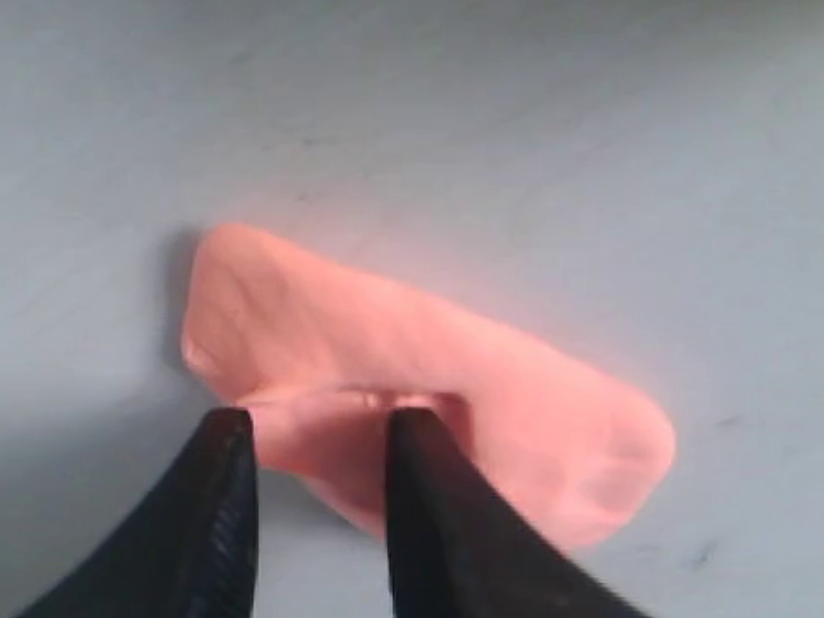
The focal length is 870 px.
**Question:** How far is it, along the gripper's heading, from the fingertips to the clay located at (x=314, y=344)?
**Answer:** 0.6 centimetres.

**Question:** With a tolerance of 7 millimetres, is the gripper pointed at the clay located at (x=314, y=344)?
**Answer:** No.

